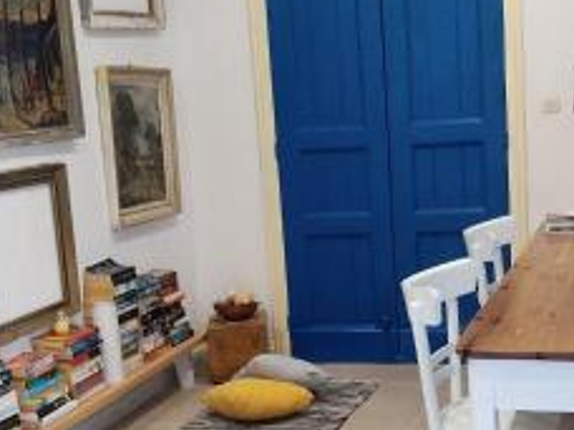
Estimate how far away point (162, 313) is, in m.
4.227
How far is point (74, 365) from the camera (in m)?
3.637
